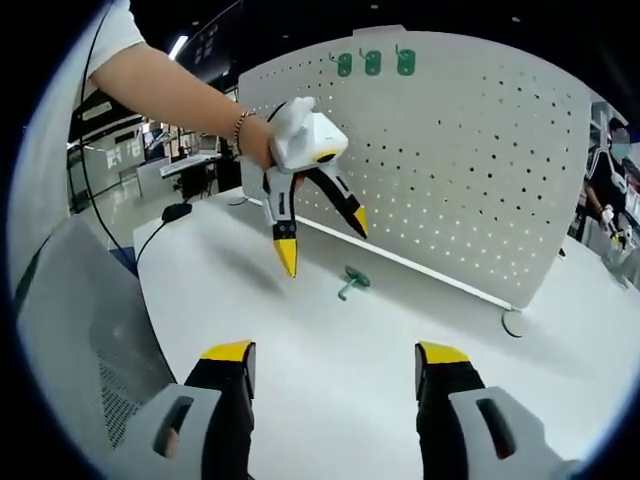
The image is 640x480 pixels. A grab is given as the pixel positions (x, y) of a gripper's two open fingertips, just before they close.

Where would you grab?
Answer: [[329, 287], [376, 277]]

